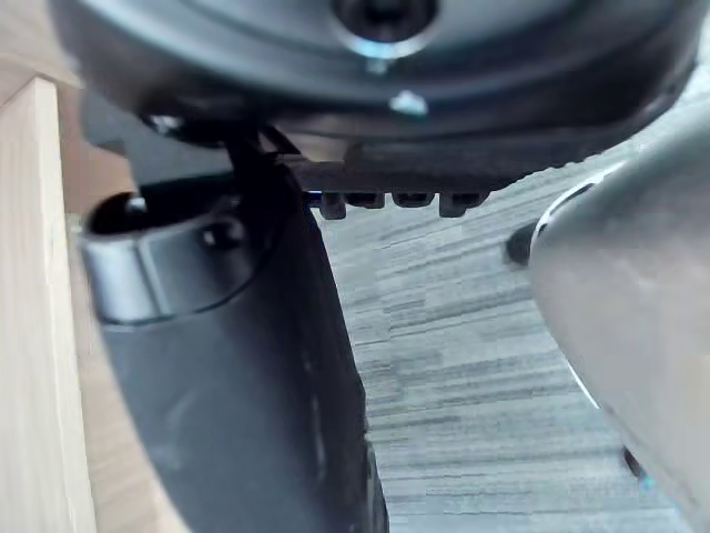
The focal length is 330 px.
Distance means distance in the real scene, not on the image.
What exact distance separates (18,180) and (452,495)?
2.560 ft

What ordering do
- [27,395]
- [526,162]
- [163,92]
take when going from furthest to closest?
[27,395] > [526,162] > [163,92]

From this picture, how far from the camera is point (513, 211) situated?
586mm

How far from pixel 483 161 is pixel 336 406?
59 millimetres

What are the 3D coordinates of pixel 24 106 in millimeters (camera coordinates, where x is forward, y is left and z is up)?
(343, 360, 178)

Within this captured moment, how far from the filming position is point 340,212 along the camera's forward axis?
0.372 feet

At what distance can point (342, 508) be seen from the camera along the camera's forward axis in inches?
3.21

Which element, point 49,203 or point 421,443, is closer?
point 49,203

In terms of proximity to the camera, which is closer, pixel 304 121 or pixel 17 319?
pixel 304 121

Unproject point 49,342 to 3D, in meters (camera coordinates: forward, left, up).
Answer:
(0.294, 0.279, -0.062)

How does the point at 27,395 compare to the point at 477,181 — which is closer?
the point at 477,181

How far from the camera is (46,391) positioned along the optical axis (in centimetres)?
29.4

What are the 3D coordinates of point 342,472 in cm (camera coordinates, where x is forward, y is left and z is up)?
(7.8, 0.5, -4.6)

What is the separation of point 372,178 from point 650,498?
0.702m

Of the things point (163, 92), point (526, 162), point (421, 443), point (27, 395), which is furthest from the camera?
point (421, 443)

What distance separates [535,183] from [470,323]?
26.7cm

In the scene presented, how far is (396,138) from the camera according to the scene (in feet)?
0.178

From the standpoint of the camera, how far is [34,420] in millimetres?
301

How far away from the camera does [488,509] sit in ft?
1.939

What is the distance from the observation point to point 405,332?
0.664 meters

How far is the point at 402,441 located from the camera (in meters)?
0.660

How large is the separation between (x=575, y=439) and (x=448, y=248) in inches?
14.71

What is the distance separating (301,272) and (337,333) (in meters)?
0.025
